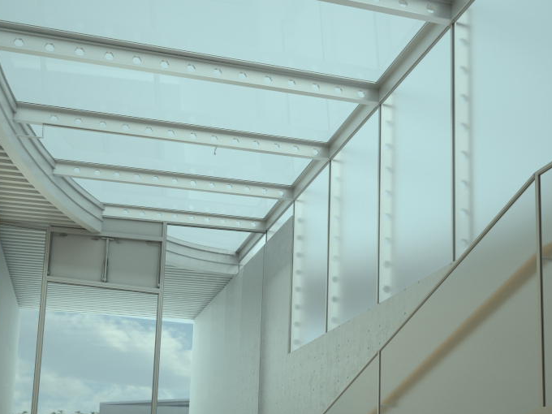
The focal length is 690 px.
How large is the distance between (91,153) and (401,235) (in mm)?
5273

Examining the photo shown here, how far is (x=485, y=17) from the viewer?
275 inches

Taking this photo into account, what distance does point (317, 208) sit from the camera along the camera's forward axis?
1090 centimetres

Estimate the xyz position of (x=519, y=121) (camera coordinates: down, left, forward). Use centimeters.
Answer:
(-69, -204, 607)

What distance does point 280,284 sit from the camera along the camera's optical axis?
1215 cm

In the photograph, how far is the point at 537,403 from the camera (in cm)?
268

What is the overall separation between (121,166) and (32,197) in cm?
146

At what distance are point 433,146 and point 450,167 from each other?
509 mm

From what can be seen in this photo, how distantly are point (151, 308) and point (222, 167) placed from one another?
2972mm

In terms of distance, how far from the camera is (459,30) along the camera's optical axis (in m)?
7.44

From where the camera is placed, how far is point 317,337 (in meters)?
9.98

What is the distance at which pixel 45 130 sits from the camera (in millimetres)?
10252

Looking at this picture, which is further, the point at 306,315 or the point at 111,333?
the point at 111,333

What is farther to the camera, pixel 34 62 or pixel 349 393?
pixel 34 62

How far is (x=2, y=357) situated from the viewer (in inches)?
452

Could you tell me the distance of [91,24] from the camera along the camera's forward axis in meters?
8.01

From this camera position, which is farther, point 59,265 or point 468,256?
point 59,265

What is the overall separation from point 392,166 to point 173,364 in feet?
19.5

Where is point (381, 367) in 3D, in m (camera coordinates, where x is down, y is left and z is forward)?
(0.96, -0.65, 4.14)

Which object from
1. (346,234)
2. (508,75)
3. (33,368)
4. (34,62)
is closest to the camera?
(508,75)

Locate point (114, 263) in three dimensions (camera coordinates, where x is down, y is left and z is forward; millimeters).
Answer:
(1020, 2912, 12677)

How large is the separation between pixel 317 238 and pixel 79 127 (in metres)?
3.65

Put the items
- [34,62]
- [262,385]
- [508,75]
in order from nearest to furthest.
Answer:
[508,75]
[34,62]
[262,385]
